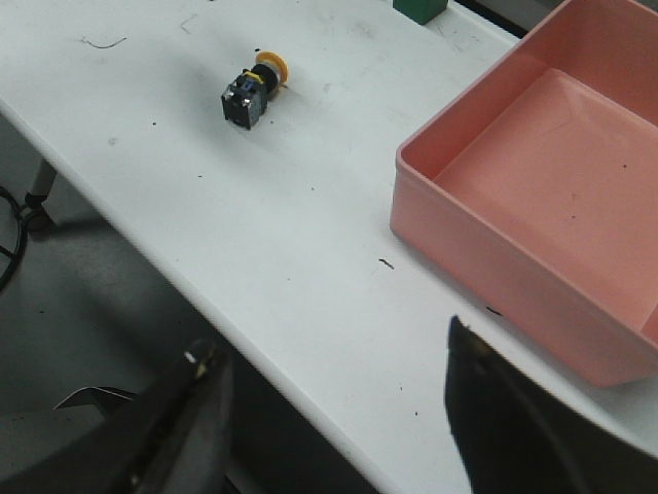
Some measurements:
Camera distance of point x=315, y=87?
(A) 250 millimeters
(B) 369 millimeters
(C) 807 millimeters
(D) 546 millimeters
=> D
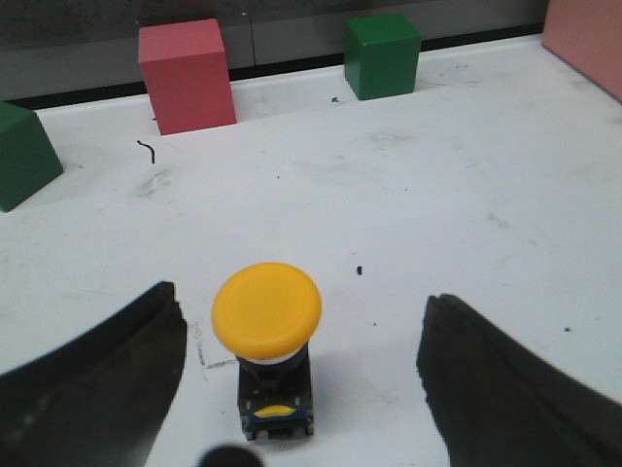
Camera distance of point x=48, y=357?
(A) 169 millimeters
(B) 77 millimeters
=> B
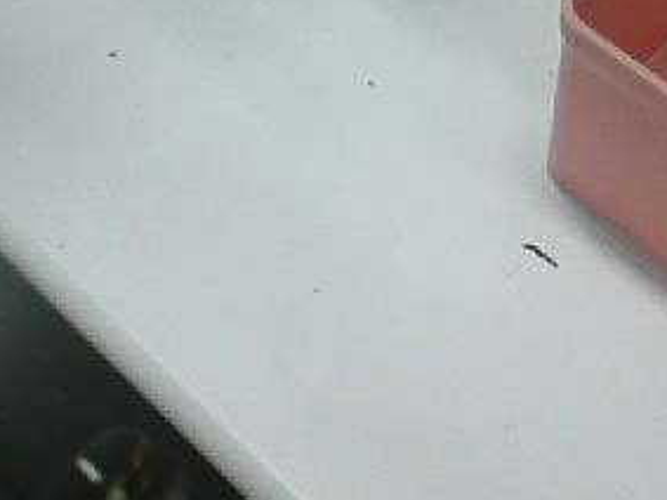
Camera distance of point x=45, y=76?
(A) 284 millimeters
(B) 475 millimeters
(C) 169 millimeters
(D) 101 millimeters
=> B
